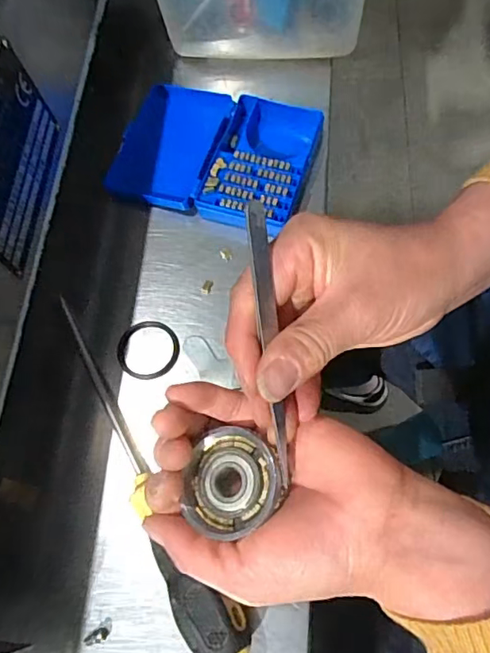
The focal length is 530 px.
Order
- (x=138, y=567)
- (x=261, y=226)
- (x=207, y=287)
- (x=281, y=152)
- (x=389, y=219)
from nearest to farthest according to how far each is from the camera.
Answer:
(x=261, y=226)
(x=138, y=567)
(x=207, y=287)
(x=281, y=152)
(x=389, y=219)

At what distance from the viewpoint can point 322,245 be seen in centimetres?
23.2

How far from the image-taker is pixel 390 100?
124.6 centimetres

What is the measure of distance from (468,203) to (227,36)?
278mm

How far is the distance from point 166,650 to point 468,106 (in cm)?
129.8

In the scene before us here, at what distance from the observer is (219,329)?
362 mm

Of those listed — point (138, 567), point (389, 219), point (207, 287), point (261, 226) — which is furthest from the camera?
point (389, 219)

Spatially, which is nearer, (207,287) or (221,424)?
(221,424)

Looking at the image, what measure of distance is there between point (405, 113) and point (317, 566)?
4.056 feet

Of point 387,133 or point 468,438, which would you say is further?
point 387,133

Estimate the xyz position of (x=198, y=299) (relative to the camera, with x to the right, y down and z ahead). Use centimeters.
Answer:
(-3.2, -1.8, 37.5)

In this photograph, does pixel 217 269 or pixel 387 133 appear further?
pixel 387 133

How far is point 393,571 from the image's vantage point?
20.9 centimetres

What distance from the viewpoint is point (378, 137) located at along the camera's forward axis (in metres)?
1.213

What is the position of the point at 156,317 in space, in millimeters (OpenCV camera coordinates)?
(-61, -6, 371)

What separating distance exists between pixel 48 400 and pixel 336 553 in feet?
0.813

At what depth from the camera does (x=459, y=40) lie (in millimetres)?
1290

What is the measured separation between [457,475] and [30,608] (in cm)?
33.0

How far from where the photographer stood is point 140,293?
0.378 m

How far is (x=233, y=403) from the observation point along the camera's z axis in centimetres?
24.2

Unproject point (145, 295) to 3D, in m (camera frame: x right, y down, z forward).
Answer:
(-0.069, -0.021, 0.378)

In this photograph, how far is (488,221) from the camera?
0.247m

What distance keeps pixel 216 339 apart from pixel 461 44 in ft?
4.198
